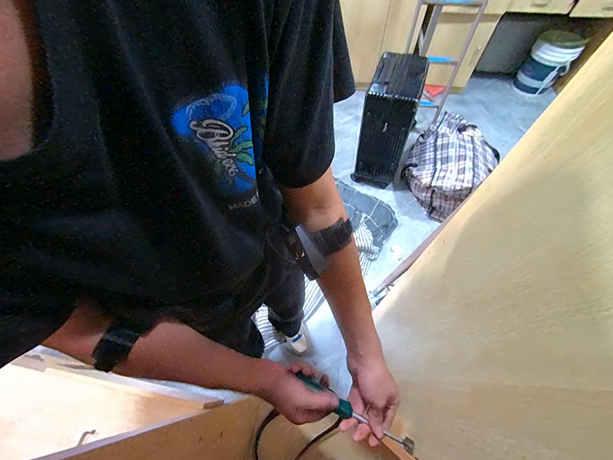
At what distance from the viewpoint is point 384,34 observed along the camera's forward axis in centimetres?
165.8

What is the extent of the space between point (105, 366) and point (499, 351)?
1.474ft

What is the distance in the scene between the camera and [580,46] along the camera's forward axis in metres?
1.738

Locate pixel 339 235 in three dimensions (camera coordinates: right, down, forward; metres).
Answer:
(0.045, 0.008, 0.355)

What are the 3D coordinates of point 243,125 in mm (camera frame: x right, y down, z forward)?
(-52, -87, 215)

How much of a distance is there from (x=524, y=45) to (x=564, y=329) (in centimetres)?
278.3

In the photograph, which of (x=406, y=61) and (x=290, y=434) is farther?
(x=406, y=61)

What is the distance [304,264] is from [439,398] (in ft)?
0.855

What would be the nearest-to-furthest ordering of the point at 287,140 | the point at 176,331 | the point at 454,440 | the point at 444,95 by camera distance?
the point at 287,140
the point at 454,440
the point at 176,331
the point at 444,95

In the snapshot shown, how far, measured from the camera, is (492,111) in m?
2.149

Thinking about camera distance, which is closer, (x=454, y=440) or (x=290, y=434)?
(x=454, y=440)

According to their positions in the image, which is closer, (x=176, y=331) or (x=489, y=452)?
(x=489, y=452)

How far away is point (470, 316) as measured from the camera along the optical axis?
1.086ft

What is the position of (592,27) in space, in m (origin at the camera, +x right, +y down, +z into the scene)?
(1.832, -1.295, 1.654)

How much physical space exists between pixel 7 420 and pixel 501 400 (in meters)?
0.903

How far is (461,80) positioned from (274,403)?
2.509 meters

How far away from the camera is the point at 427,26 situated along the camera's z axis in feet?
5.628

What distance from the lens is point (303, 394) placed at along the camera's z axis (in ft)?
1.212

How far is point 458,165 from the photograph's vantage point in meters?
1.398

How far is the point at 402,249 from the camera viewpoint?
4.833 feet

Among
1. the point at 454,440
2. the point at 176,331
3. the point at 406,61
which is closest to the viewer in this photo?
the point at 454,440

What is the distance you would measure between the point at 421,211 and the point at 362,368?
141.2cm

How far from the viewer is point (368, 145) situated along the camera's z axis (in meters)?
1.528
